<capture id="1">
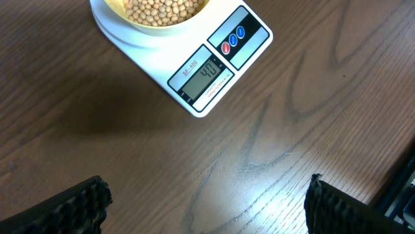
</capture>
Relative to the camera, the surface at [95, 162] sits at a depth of 259 millimeters.
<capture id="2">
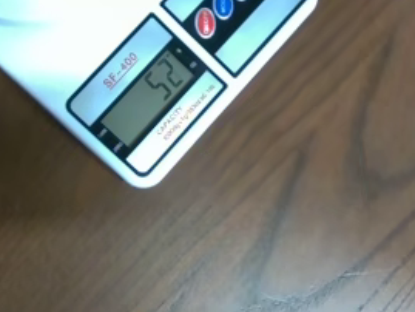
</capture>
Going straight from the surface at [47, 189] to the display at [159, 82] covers 83 millimeters.
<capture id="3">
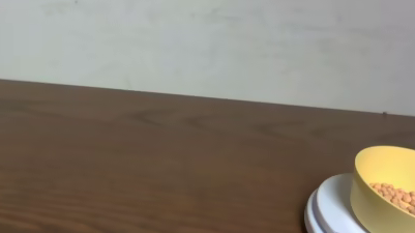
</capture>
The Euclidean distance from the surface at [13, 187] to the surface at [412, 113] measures 688 millimeters.
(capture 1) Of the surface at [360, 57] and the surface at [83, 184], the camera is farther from the surface at [360, 57].
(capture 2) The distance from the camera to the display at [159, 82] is 264 millimeters.
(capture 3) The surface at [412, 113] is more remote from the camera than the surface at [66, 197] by 347 millimeters.
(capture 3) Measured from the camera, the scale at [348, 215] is 325 millimeters away.
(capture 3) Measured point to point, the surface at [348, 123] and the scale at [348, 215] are 320 millimeters apart.
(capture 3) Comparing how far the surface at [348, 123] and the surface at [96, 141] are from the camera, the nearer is the surface at [96, 141].
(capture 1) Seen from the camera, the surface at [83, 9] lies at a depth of 275 millimeters.
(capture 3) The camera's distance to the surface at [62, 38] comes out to 558 millimeters.
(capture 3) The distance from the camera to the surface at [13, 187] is 335 millimeters.
